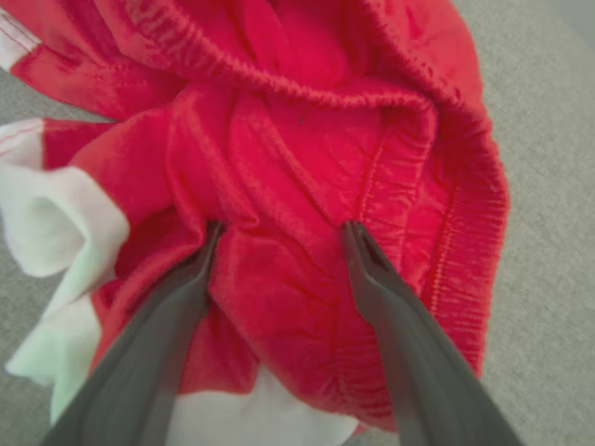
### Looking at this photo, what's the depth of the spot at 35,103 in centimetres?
~10.6 cm

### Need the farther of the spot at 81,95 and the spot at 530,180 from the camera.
The spot at 530,180

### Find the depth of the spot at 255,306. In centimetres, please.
~8.6 cm

